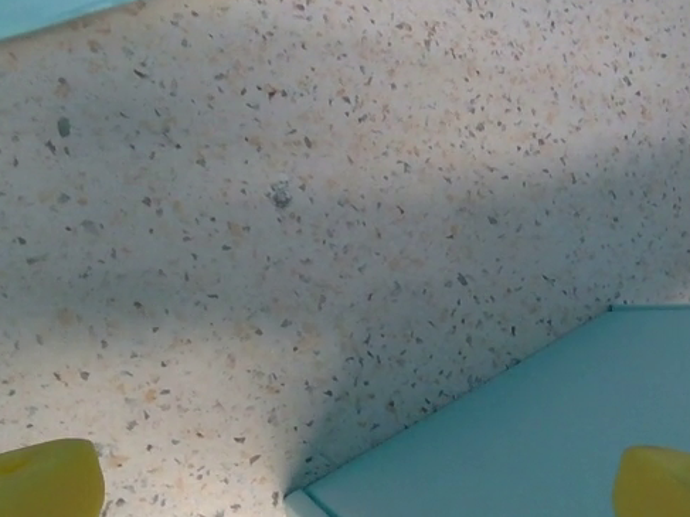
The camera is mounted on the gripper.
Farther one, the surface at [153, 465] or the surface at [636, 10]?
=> The surface at [636, 10], by depth.
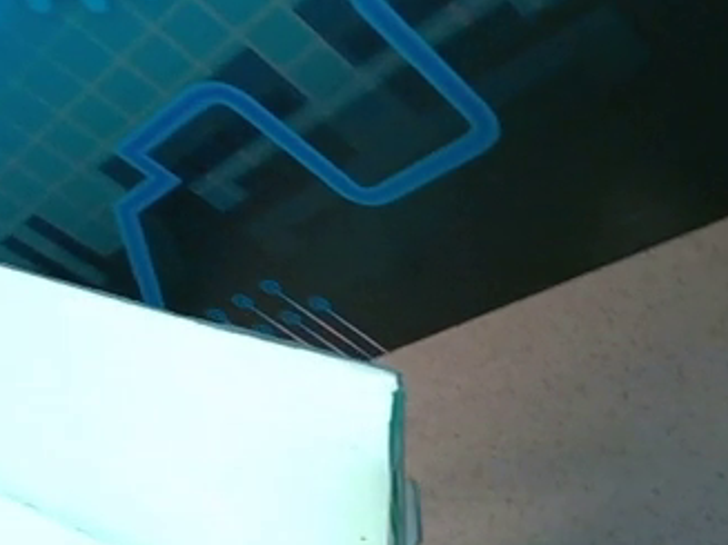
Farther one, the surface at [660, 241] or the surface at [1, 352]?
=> The surface at [660, 241], by depth.
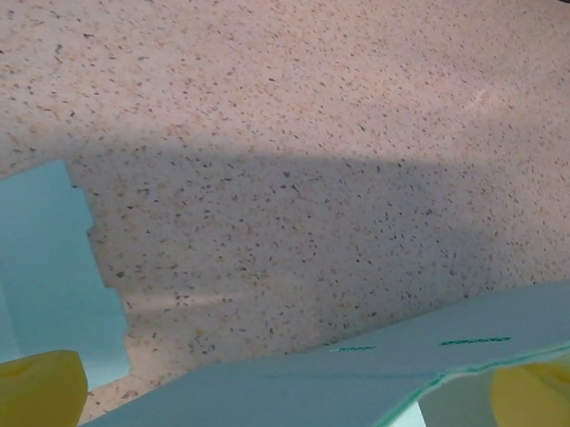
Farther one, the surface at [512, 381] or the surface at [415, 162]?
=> The surface at [415, 162], by depth.
